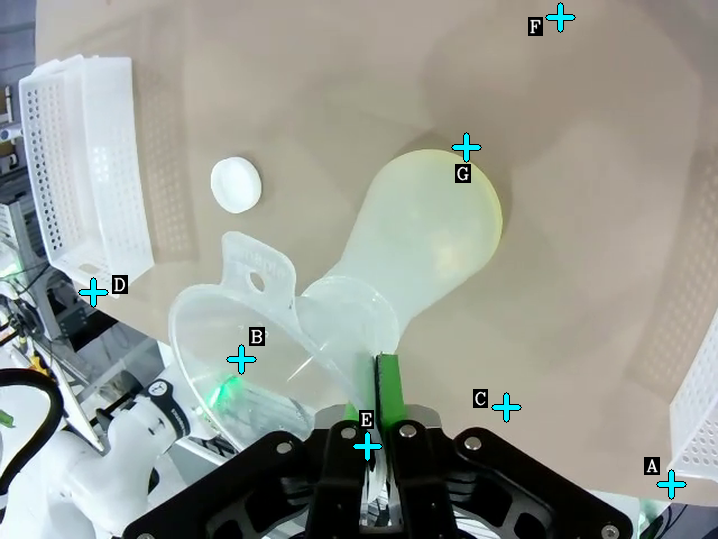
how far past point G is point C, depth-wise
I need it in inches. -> 3.2 inches.
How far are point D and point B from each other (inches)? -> 24.7 inches.
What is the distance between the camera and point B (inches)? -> 6.1 inches.
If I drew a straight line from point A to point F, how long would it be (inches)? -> 18.3 inches.
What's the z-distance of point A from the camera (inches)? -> 12.1 inches.
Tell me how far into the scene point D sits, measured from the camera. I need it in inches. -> 24.1 inches.
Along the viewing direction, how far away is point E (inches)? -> 3.9 inches.
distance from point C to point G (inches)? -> 9.5 inches.
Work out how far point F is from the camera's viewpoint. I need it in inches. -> 8.2 inches.
